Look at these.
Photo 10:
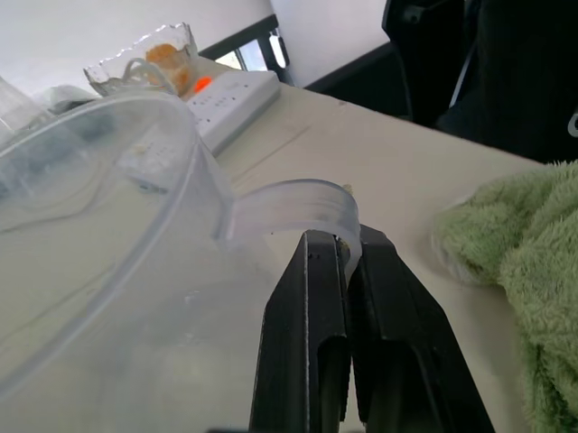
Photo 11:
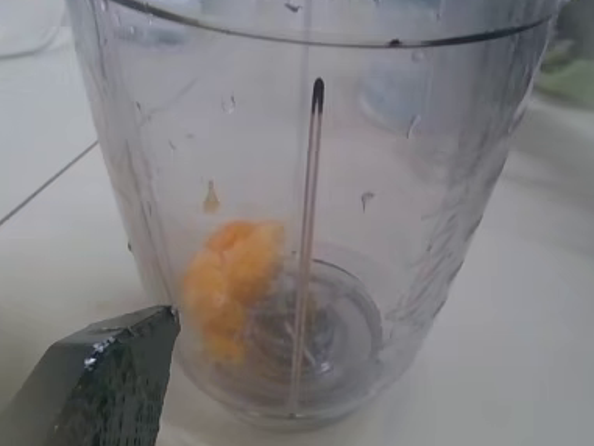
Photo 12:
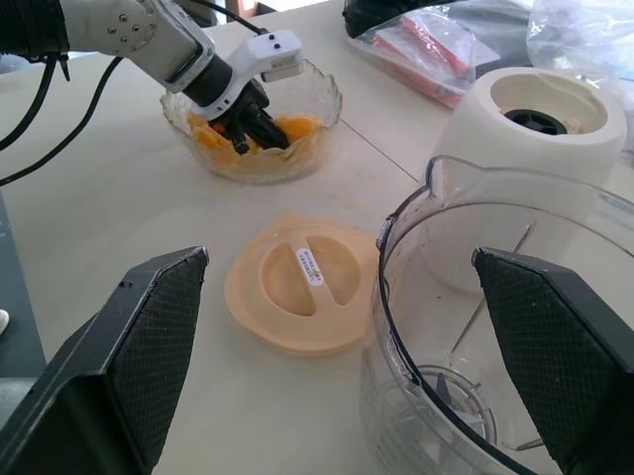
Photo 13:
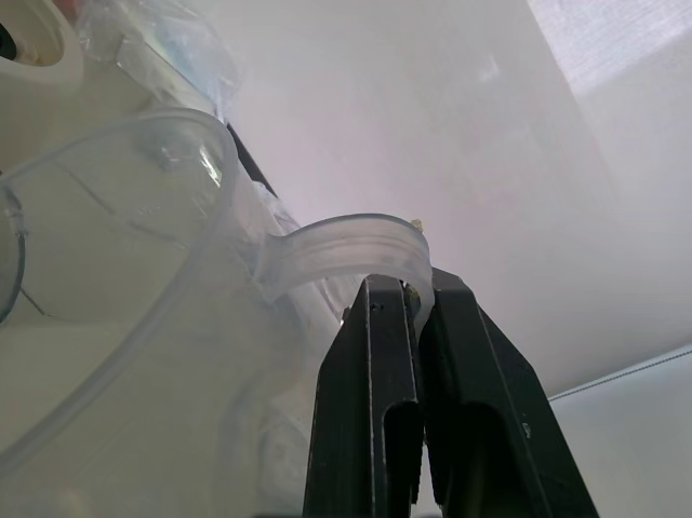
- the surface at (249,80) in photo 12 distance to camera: 14.1 inches.
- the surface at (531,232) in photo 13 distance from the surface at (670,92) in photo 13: 10.5 inches.
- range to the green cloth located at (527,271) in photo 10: 5.6 inches.
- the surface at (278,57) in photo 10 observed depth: 35.5 inches.
